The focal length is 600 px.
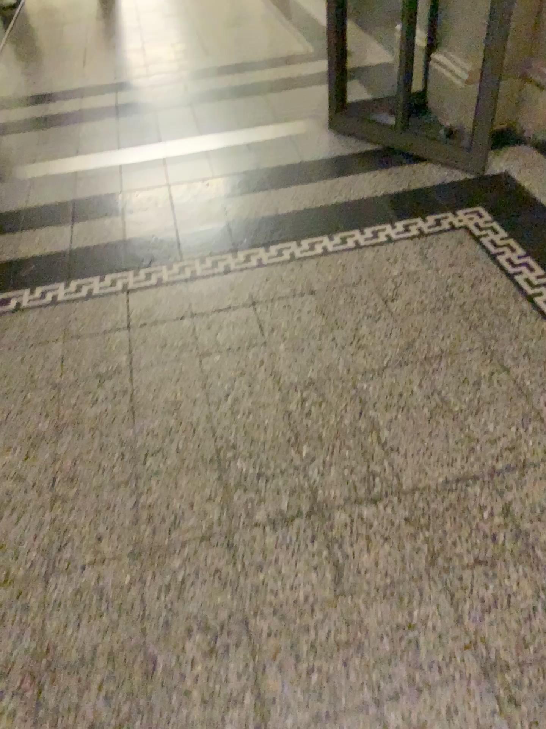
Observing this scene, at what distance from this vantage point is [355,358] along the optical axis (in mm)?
1708

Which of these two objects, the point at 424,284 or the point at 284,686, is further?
the point at 424,284

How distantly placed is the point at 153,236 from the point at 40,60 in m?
2.72

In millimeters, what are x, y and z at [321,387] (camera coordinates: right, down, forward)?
(135, 83, 1639)

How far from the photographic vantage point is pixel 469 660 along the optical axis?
1.10m

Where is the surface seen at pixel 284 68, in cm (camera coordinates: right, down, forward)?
(8, -171, 360)

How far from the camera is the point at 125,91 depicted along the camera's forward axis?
356cm

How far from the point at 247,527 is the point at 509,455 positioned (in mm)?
634

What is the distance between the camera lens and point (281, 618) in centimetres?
118

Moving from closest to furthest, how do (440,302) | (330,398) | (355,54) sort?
(330,398) → (440,302) → (355,54)

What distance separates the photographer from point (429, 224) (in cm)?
221

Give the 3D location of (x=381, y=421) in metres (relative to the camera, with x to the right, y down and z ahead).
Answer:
(0.28, 0.16, 1.53)

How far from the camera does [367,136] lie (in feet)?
9.16

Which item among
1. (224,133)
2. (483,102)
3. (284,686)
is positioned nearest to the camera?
(284,686)

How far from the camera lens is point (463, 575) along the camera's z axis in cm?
122

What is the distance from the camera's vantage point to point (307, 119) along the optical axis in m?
3.03

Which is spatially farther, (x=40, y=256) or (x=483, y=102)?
(x=483, y=102)

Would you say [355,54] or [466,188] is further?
[355,54]

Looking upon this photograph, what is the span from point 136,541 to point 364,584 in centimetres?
50

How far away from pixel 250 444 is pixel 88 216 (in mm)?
1408

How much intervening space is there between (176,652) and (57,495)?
498 millimetres

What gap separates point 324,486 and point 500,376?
0.59 m

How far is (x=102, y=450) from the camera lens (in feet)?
5.05
